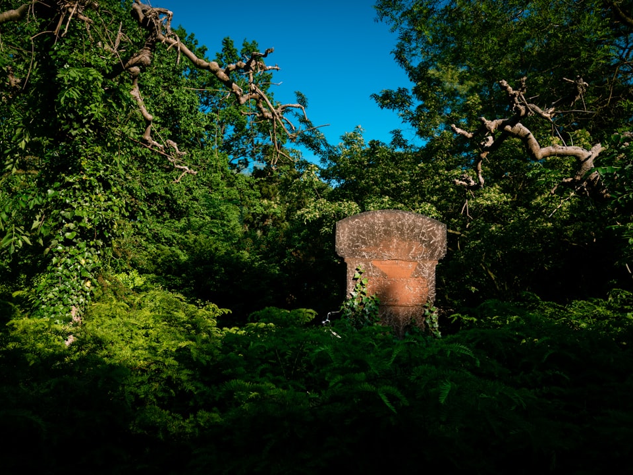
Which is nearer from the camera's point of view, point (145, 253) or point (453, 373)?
point (453, 373)

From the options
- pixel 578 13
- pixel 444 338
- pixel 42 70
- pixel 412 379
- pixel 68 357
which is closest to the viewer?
pixel 412 379

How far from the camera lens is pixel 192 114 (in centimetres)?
1285

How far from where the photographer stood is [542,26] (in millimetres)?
8671

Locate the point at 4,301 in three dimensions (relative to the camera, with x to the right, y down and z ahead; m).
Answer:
(-3.25, 0.67, 3.96)

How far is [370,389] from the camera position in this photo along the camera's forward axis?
165 cm

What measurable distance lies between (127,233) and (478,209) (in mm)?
7426

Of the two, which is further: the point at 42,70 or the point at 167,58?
the point at 167,58

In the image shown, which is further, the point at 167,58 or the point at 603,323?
the point at 167,58

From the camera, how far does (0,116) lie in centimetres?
517

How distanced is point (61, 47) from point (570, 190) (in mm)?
8057

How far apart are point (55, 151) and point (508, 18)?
9.61 metres

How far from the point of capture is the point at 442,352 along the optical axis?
2560mm

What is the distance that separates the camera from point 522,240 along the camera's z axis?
7744 mm

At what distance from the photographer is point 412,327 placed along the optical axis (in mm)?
5067

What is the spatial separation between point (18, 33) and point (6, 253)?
6.31 m

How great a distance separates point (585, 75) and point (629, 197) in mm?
8120

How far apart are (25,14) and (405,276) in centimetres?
621

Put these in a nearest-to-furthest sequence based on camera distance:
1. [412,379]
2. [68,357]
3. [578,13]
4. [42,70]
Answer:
[412,379], [68,357], [42,70], [578,13]

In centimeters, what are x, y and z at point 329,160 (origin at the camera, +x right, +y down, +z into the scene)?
(44, -261, 1310)

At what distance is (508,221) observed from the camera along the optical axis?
840 cm

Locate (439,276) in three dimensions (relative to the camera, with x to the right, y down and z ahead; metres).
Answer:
(3.26, 1.03, 10.30)

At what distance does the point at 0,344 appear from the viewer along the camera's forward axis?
2461 millimetres
